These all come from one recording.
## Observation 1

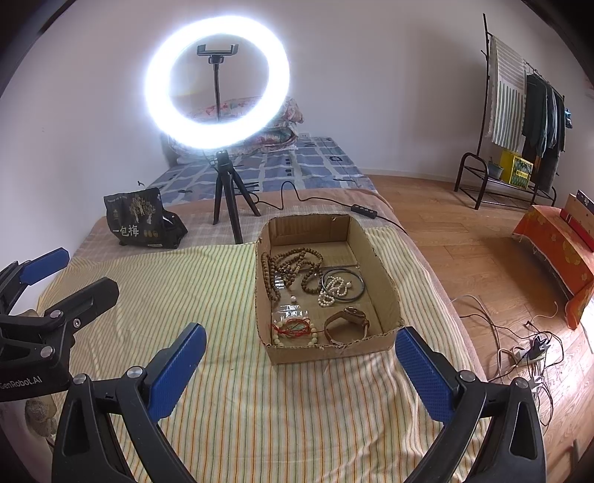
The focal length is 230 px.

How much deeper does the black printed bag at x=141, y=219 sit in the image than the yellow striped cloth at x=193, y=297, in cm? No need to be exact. 8 centimeters
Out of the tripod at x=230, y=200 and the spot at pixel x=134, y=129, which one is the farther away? the spot at pixel x=134, y=129
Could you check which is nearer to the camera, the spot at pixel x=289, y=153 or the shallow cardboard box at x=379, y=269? the shallow cardboard box at x=379, y=269
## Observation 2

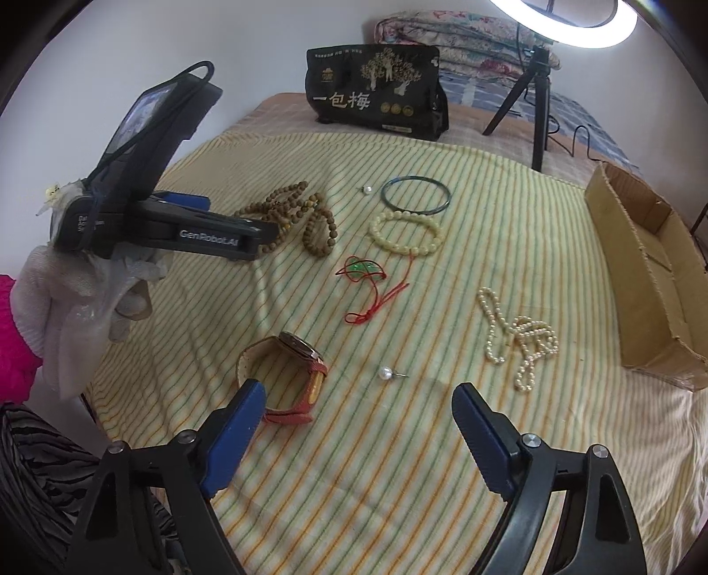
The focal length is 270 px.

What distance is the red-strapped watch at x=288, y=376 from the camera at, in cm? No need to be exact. 17 centimeters
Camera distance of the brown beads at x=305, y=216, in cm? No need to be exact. 25 centimeters
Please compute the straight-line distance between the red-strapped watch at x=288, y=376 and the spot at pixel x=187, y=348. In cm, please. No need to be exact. 10 centimeters
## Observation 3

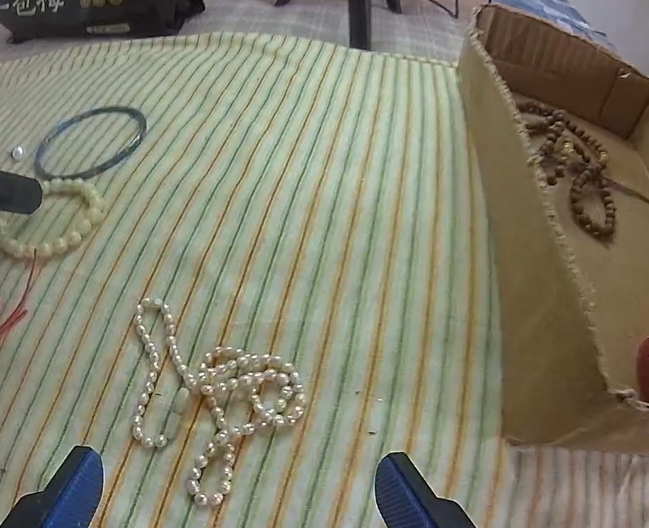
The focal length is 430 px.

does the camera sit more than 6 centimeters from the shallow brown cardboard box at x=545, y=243 yes
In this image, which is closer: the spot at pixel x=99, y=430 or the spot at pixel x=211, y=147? the spot at pixel x=99, y=430
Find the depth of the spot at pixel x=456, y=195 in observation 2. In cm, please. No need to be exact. 25 centimeters
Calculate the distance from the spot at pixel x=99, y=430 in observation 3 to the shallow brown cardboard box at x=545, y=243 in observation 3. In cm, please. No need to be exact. 16 centimeters
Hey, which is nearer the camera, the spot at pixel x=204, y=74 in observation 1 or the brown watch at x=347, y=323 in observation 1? the brown watch at x=347, y=323 in observation 1
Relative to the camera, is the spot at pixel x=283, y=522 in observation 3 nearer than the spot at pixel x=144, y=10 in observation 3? yes
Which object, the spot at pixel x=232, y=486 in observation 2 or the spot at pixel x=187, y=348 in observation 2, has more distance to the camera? the spot at pixel x=187, y=348 in observation 2
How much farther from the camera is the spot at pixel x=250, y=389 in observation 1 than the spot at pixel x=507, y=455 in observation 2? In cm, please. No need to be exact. 18 centimeters
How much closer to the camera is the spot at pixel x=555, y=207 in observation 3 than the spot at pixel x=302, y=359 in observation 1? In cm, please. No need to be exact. 4 centimeters
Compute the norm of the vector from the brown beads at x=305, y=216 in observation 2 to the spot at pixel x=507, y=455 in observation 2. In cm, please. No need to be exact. 25 centimeters
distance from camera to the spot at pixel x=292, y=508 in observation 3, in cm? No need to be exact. 12 centimeters
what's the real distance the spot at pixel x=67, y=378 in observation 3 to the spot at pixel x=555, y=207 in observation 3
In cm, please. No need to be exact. 25 centimeters
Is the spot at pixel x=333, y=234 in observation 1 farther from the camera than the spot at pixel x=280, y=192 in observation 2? yes
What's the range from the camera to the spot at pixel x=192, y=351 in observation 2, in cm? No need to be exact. 19 centimeters
